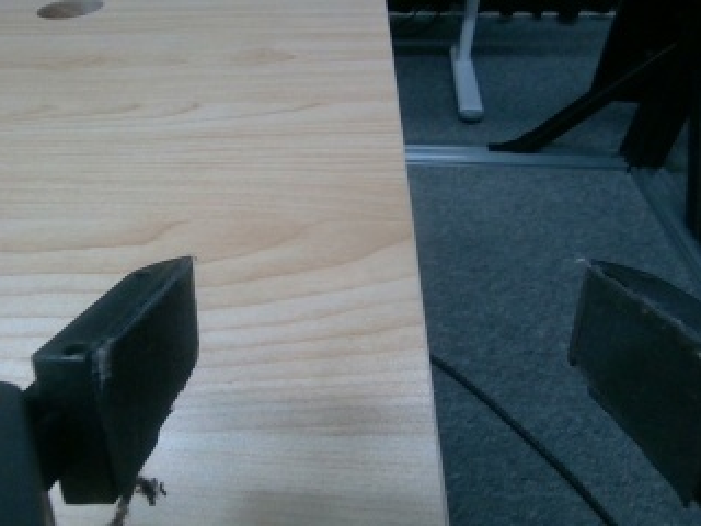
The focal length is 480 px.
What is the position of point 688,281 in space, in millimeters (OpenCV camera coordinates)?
(689, 38, 984)

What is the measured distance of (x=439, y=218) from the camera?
3.665ft

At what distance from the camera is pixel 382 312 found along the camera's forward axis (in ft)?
0.51

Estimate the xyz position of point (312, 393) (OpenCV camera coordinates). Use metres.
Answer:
(-0.011, 0.037, 0.135)

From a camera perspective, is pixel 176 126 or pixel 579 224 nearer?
pixel 176 126

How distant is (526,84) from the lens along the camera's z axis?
161.3 centimetres

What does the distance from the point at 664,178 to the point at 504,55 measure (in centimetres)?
82.5

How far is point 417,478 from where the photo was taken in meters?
0.12

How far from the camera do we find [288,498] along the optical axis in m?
0.12

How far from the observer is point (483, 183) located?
47.81 inches

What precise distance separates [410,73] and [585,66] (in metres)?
0.64

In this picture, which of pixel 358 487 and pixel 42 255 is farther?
pixel 42 255

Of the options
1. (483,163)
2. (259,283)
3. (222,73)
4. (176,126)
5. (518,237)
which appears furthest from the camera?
(483,163)

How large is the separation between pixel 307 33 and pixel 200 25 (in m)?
0.08

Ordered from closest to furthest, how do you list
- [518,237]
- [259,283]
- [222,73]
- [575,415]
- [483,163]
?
[259,283] < [222,73] < [575,415] < [518,237] < [483,163]

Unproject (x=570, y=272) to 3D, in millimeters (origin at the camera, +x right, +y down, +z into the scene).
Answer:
(455, 20, 996)

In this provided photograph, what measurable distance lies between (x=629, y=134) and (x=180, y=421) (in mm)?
1409

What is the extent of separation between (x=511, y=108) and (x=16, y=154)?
149.4 cm

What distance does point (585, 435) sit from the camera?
2.464ft

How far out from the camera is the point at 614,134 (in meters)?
1.37

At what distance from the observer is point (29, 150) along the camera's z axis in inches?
8.75

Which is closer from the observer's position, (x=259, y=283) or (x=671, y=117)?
(x=259, y=283)

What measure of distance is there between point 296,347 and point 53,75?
0.25 metres
